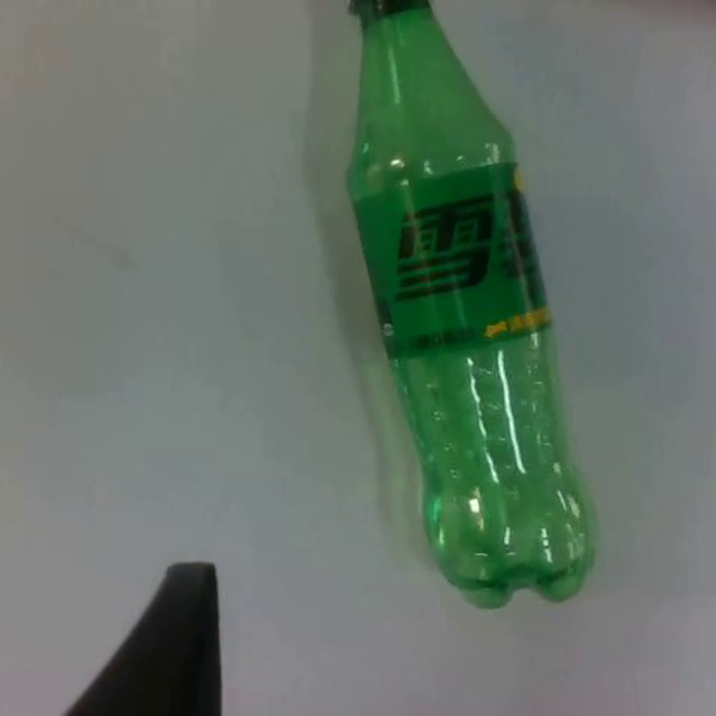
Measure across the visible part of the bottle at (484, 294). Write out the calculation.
Real size: about 5.8 cm
Opposite edges: (379, 318), (542, 281)
Apparent size = sqrt((542 - 379)^2 + (318 - 281)^2) = 167 px
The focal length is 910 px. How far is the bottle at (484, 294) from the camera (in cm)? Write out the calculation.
Distance = focal length * real size / apparent size = 910 * 5.8 / 167 = 31.6 cm
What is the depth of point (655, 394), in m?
0.40
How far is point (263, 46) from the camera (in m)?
0.35
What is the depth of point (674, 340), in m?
0.41
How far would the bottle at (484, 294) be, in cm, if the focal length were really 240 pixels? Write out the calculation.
Distance = focal length * real size / apparent size = 240 * 5.8 / 167 = 8.3 cm
